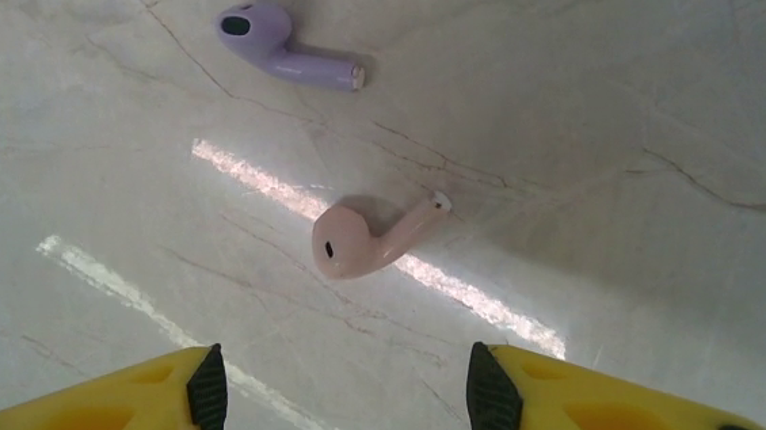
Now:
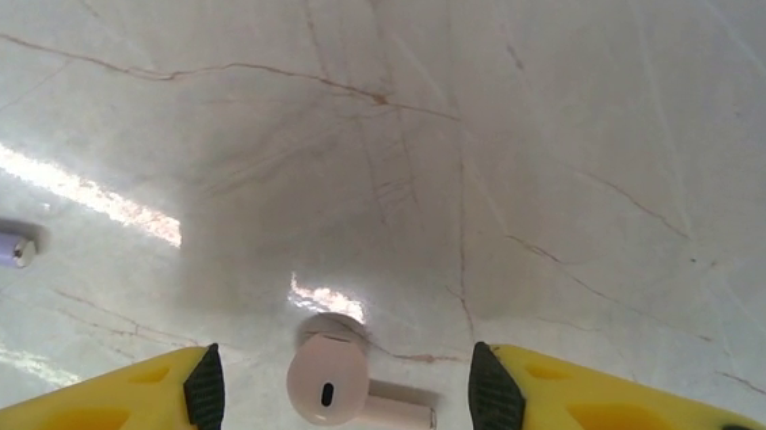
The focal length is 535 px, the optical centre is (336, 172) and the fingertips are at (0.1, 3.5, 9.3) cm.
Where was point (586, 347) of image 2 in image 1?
out of view
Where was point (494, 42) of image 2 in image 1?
out of view
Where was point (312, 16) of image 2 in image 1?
out of view
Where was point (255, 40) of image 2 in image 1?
out of view
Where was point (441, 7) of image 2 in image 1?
out of view
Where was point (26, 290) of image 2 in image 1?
[347, 123]
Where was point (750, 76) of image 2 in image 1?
out of view
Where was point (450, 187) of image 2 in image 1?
out of view
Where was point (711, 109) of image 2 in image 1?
out of view
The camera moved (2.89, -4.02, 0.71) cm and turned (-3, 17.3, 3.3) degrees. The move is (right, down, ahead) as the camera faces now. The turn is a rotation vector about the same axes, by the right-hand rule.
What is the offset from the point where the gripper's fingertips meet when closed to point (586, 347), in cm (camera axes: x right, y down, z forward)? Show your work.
Same point in image 1: out of view, so can't triangulate
Depth by eye ≈ 10.5 cm
Right of the camera = (x - centre x) * depth / focal length = (586 - 336) * 10.5 / 535 = 4.9 cm
Down from the camera = (y - centre y) * depth / focal length = (347 - 172) * 10.5 / 535 = 3.4 cm
Offset = (right, down, depth) - fingertips = (4.9, 3.4, 10.5) - (0.1, 3.5, 9.3) = (4.8, -0.1, 1.2) cm
Would closing now pinch that exact spot? maybe
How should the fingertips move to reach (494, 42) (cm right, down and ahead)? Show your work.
Same point in image 1: out of view, so can't triangulate
Depth by eye ≈ 8.8 cm
Right of the camera = (x - centre x) * depth / focal length = (494 - 336) * 8.8 / 535 = 2.6 cm
Down from the camera = (y - centre y) * depth / focal length = (42 - 172) * 8.8 / 535 = -2.1 cm
Offset = (right, down, depth) - fingertips = (2.6, -2.1, 8.8) - (0.1, 3.5, 9.3) = (2.5, -5.6, -0.5) cm
Would closing now pinch that exact spot? no
